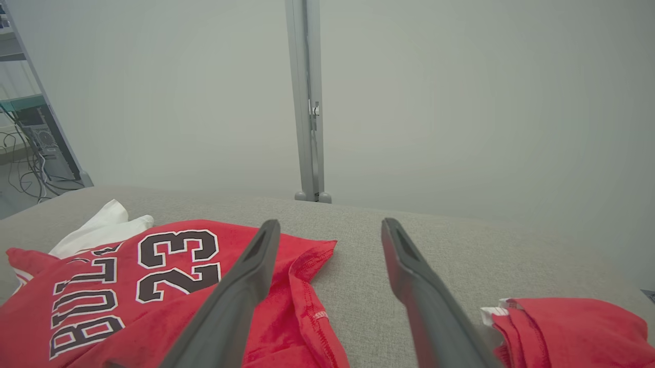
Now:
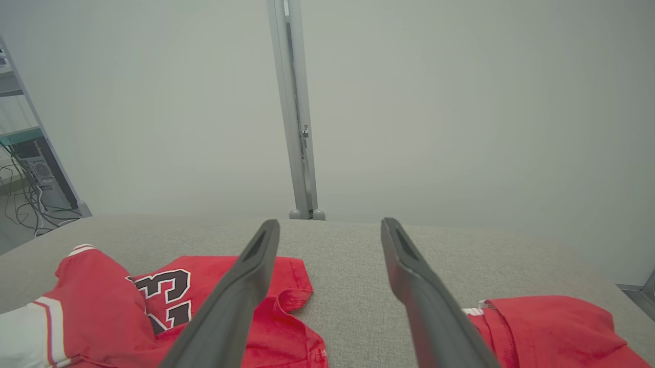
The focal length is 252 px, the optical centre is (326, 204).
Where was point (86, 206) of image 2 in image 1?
[88, 177]
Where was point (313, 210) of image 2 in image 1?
[319, 193]
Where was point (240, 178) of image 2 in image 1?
[245, 155]
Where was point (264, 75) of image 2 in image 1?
[275, 46]
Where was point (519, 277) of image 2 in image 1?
[541, 276]
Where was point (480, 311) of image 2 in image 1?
[504, 310]
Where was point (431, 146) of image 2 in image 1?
[449, 132]
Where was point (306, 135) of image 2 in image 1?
[316, 116]
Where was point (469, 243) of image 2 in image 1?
[486, 236]
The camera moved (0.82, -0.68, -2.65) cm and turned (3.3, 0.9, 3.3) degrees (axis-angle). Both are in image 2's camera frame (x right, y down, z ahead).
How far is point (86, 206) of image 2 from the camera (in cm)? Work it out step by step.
In image 1: (88, 177)
Lens distortion: small
Corrected for the turn = (88, 177) rotated by (-3.3, -0.9, -3.3) degrees = (80, 205)
Shift in x = 80 - 86 = -6 px, too small to triangulate
Depth ~ 103.8 cm
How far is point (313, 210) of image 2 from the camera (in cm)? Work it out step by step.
In image 1: (319, 193)
Lens distortion: small
Corrected for the turn = (319, 193) rotated by (-3.3, -0.9, -3.3) degrees = (315, 208)
Shift in x = 315 - 313 = 2 px, too small to triangulate
Depth ~ 81.1 cm
